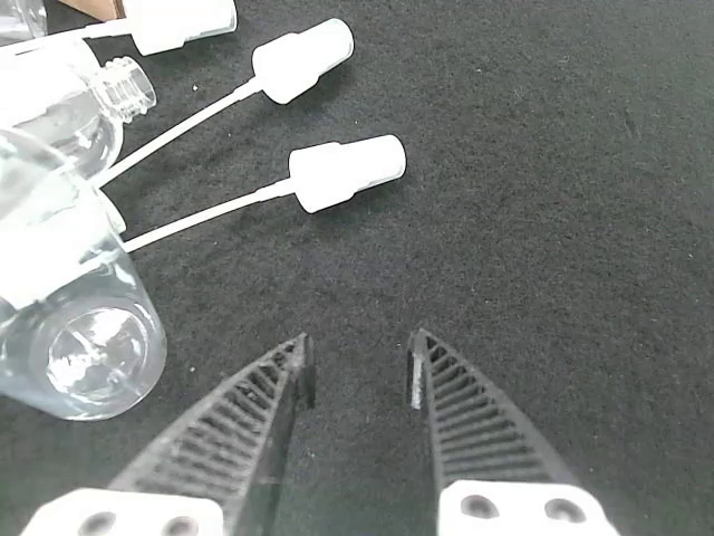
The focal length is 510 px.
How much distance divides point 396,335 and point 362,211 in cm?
5.0

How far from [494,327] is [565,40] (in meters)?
0.156

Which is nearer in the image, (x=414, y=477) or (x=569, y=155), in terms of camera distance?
(x=414, y=477)

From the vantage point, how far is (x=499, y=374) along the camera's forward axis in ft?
0.604

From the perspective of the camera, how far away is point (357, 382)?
0.174 meters

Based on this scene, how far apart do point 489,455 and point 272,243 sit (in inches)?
4.75

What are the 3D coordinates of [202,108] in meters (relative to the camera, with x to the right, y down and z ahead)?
(-0.058, -0.061, 0.201)

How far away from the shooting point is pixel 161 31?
7.40 inches

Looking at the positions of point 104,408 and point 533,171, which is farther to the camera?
point 533,171

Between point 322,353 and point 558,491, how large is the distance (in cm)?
10.9

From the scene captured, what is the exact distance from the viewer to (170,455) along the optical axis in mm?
92

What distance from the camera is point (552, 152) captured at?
22.5 cm

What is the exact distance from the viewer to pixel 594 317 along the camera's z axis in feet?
0.654

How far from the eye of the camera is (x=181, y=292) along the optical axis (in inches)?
6.87

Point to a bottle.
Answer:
(67, 324)

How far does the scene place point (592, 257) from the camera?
0.687 ft

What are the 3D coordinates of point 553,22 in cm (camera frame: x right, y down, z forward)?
(10.2, -12.0, 25.5)
